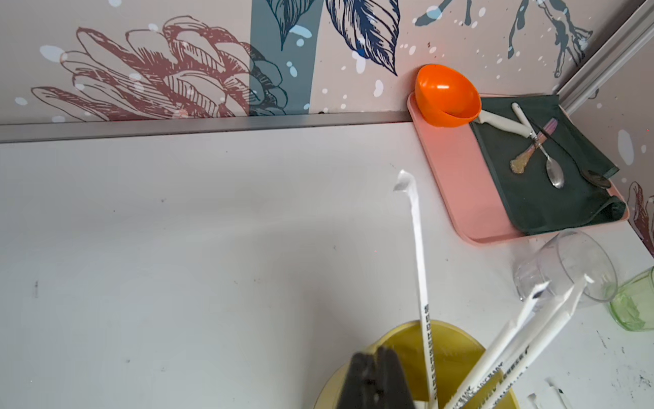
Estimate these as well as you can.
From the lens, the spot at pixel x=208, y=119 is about forty-eight centimetres away.
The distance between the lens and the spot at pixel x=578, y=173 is fifty-seven centimetres.
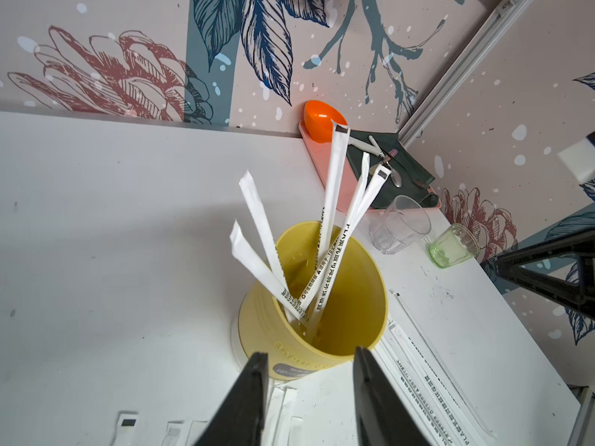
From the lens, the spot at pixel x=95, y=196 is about thirty-four centimetres away.
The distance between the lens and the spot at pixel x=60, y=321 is twenty-six centimetres.
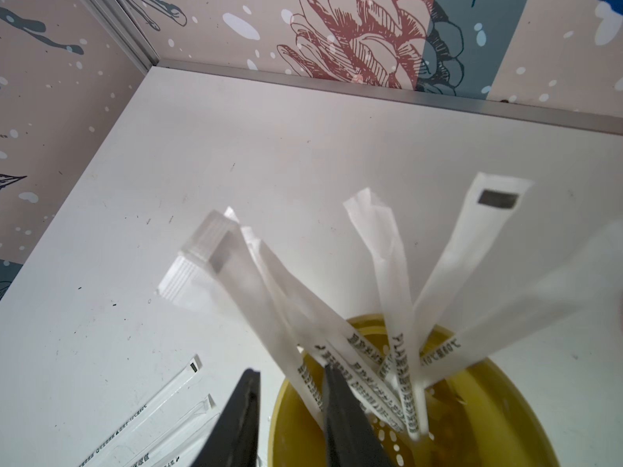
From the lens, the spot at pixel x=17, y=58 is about thirty-seven centimetres away.
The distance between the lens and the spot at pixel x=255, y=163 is thirty-eight centimetres.
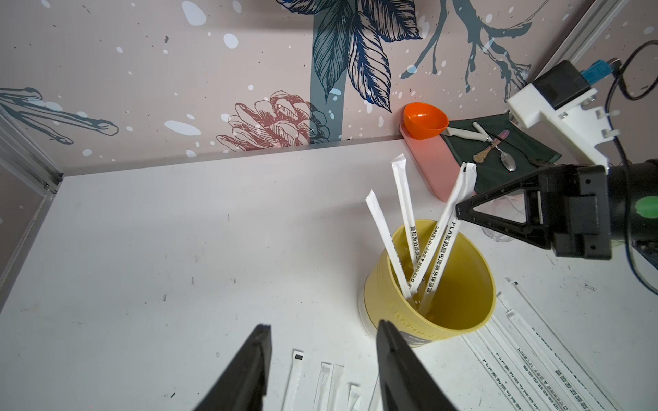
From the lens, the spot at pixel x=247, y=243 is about forty-one centimetres away.
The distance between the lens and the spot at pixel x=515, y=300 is forty centimetres.
